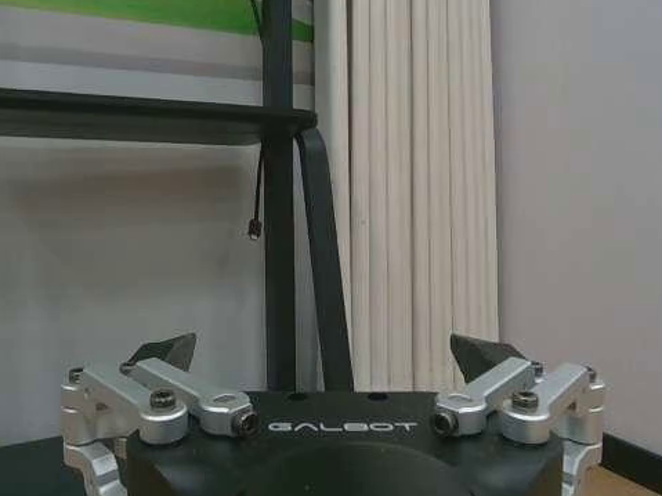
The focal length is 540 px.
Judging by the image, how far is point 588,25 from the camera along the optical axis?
0.946 m

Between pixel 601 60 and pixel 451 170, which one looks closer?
pixel 601 60

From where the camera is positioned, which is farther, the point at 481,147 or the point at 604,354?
the point at 481,147

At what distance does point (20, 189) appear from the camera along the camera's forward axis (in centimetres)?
83.5

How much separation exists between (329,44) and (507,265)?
0.573 metres

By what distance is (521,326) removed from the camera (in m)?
1.122

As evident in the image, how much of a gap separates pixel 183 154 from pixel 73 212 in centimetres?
21.2

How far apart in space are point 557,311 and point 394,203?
37.0cm

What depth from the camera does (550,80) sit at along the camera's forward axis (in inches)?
40.07

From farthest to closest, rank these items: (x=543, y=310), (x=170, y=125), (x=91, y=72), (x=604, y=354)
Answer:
(x=543, y=310) → (x=604, y=354) → (x=91, y=72) → (x=170, y=125)

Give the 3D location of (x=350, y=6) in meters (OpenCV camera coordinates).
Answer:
(0.035, -0.438, 0.959)

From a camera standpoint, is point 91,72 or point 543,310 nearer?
point 91,72

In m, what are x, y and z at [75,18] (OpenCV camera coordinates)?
(-0.425, -0.381, 0.852)

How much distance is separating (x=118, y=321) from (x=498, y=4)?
3.158 feet

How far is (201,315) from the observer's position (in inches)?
39.20

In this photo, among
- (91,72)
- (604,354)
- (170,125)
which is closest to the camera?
(170,125)

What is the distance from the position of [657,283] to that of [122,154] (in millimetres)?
903

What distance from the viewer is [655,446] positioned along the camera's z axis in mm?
915

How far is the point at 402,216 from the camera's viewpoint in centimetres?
101.7

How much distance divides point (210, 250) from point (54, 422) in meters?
0.382

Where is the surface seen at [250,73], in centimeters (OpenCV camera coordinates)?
(-15.3, -33.1, 100.6)

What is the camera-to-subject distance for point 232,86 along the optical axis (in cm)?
99.1

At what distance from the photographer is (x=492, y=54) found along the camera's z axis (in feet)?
3.674
